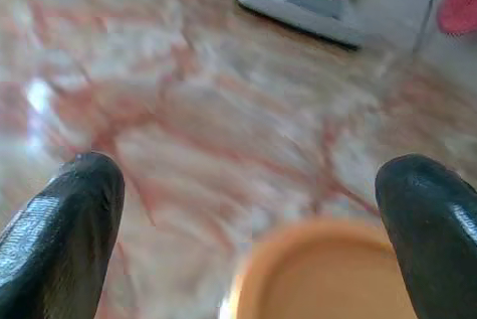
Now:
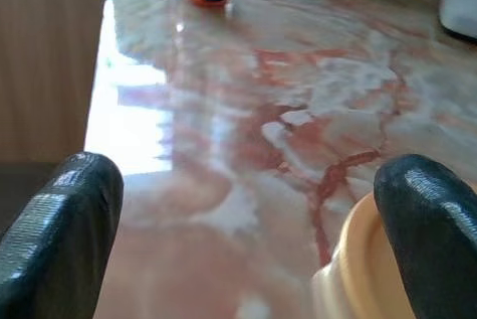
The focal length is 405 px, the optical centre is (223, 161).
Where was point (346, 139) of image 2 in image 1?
[123, 102]
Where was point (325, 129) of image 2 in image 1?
[100, 93]
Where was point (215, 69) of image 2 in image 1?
out of view
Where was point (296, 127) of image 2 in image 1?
[67, 91]
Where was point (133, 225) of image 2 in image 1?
out of view
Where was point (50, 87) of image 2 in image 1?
out of view
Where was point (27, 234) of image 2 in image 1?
on the gripper
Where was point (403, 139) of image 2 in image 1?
[181, 102]
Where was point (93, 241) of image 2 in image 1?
on the gripper
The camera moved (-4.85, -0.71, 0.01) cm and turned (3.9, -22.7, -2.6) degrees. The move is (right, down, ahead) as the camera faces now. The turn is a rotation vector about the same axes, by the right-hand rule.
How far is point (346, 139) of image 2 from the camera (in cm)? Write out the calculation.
Same point in image 1: (123, 102)
Lens distortion: small
Corrected for the turn = (123, 102) rotated by (-3.9, 22.7, 2.6) degrees = (288, 130)
Parallax in x = 288 − 346 = -58 px
Pixels from centre = 288 − 223 = 65 px
Depth = (focal length × move right − pixels from centre × move ahead) ÷ parallax = (405 × (-4.85) − 65 × 0.01) ÷ (-58) = (-1964.25 − 0.65) ÷ (-58) = -1964.9 ÷ (-58) = 33.9 cm
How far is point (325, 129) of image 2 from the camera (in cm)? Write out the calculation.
Same point in image 1: (100, 93)
Lens distortion: small
Corrected for the turn = (100, 93) rotated by (-3.9, 22.7, 2.6) degrees = (267, 122)
Parallax in x = 267 − 325 = -58 px
Pixels from centre = 267 − 223 = 44 px
Depth = (focal length × move right − pixels from centre × move ahead) ÷ parallax = (405 × (-4.85) − 44 × 0.01) ÷ (-58) = (-1964.25 − 0.44) ÷ (-58) = -1964.69 ÷ (-58) = 33.9 cm
